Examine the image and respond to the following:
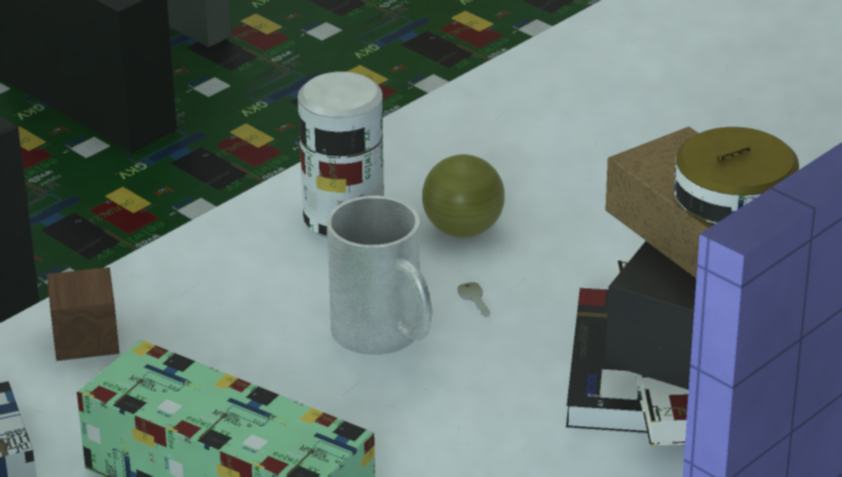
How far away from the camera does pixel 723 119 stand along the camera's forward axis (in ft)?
6.73

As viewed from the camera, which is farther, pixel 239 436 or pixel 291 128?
pixel 291 128

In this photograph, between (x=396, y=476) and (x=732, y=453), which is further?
(x=396, y=476)

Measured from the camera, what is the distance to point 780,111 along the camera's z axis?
206.2cm

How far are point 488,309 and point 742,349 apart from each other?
0.95 m

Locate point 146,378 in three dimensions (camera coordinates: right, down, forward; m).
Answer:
(-0.190, 0.097, 1.643)

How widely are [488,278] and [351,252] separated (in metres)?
0.17

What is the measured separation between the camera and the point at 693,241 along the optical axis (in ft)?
5.42

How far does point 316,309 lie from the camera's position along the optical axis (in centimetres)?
182.7

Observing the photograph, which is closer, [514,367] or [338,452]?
[338,452]

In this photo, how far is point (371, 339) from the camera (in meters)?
1.77

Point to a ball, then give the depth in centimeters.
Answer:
[463,196], 186.2 centimeters

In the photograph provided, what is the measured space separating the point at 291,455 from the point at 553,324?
1.020 feet

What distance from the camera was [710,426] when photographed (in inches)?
35.37

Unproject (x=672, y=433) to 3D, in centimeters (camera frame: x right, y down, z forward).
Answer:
(17.5, 13.6, 165.4)

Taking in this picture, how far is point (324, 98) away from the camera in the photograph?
1.85m

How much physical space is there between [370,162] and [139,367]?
306 millimetres

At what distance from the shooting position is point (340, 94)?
73.01 inches
